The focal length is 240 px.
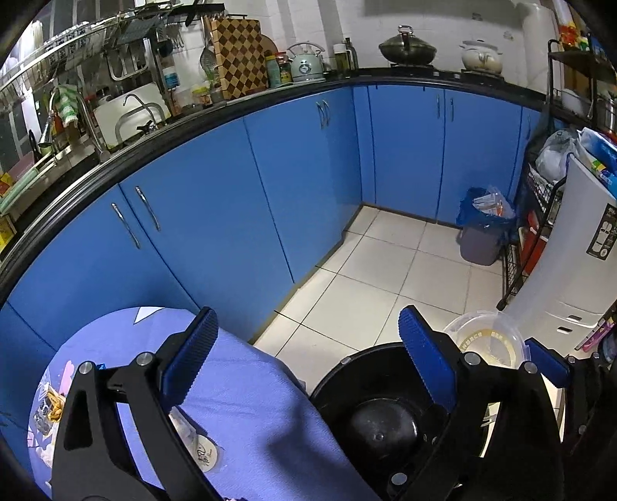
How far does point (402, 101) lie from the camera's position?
2.941ft

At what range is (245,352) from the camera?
222mm

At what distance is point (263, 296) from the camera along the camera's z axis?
860mm

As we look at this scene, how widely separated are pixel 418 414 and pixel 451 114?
3.641ft

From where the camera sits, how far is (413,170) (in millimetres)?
1105

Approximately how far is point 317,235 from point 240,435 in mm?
936

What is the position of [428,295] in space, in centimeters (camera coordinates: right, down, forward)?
(51.0, 20.3, 90.5)

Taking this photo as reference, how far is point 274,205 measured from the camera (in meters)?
0.78

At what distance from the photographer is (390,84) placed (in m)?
0.87

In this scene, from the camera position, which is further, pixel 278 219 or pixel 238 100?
pixel 278 219

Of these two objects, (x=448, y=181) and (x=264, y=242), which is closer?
(x=264, y=242)

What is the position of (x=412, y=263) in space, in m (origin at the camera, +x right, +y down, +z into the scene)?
(0.494, 0.077, 1.052)

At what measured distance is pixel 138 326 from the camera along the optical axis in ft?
0.86

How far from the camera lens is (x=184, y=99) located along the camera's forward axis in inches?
31.04

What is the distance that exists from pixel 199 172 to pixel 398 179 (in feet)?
3.39

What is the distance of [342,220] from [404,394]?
959mm

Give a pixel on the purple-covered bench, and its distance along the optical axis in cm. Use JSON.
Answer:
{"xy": [239, 404], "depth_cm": 17.9}

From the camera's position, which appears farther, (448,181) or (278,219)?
(448,181)
